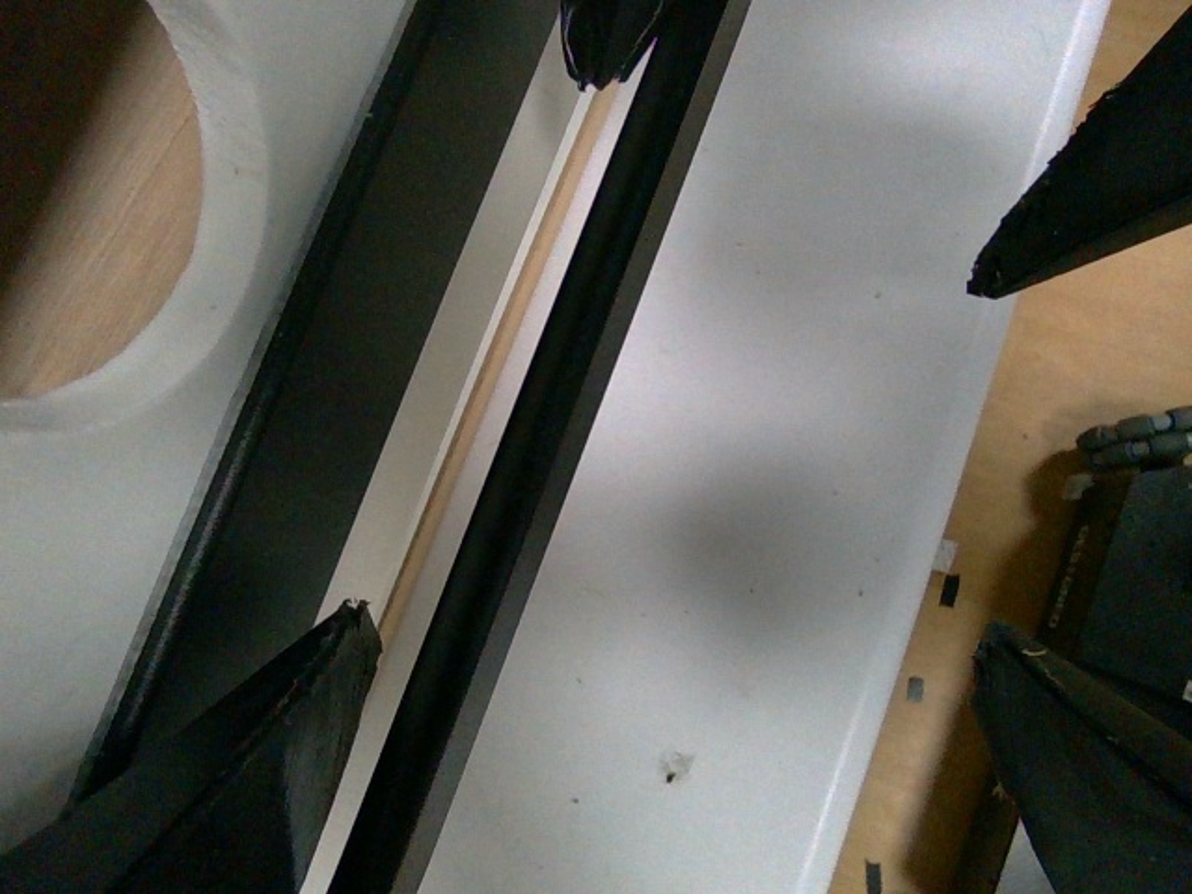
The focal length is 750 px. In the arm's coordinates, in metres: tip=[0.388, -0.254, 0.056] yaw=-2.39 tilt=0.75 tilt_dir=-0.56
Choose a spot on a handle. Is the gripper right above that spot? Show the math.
Handle: pixel (561, 412)
Spot straight below the gripper: (722, 612)
Offset right in the picture ≈ -0.010 m
Offset up in the picture ≈ 0.024 m
Picture right, in the arm's axes = (cos(yaw), sin(yaw)) = (cos(-2.39), sin(-2.39)) = (-0.731, -0.683)
Picture up, in the arm's axes = (-sin(yaw), cos(yaw)) = (0.683, -0.731)
Move = offset right × picture right + offset up × picture up = -0.010 × (-0.731, -0.683) + 0.024 × (0.683, -0.731) = (0.024, -0.011) m
New position = tip + move = (0.388, -0.254) + (0.024, -0.011) = (0.412, -0.265) m
Length of the move = √(0.024² + (-0.011)²) = 0.026 m
Lined up (within 0.02 m)? 0.026 ≥ 0.02, so no
